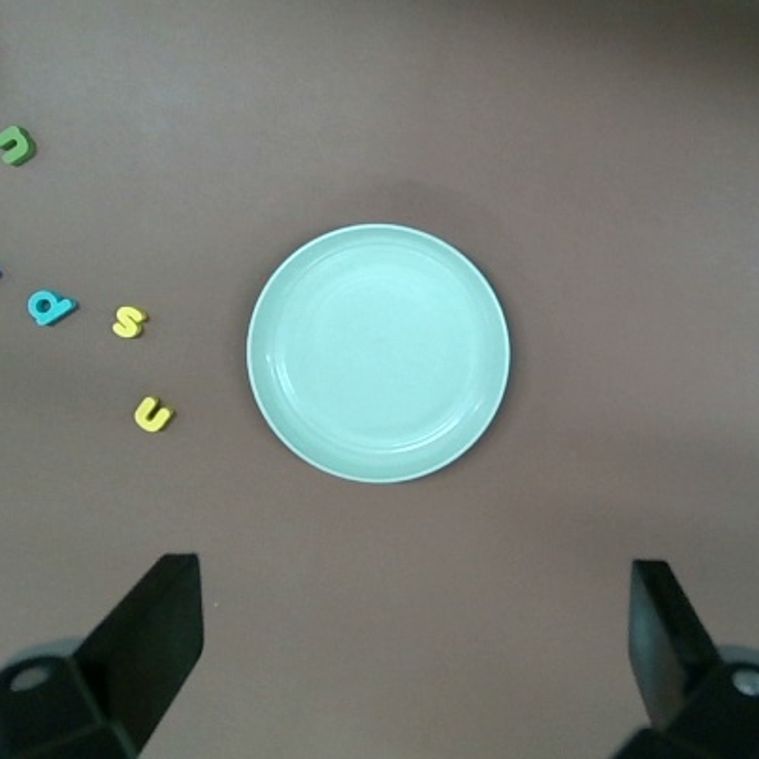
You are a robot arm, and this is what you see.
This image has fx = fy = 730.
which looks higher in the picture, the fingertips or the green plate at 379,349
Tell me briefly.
The green plate at 379,349 is higher in the picture.
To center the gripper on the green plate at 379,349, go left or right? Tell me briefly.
I'm going with left.
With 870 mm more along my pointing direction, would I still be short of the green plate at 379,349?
no
